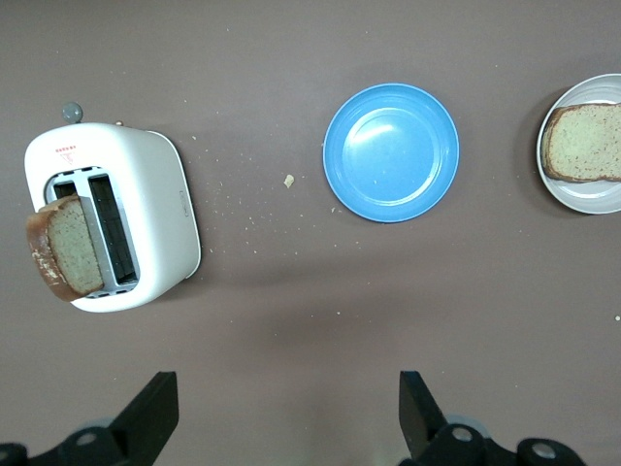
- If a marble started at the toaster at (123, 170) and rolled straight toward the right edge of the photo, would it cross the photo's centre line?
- Yes.
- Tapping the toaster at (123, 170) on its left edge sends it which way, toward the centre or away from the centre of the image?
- Toward the centre.
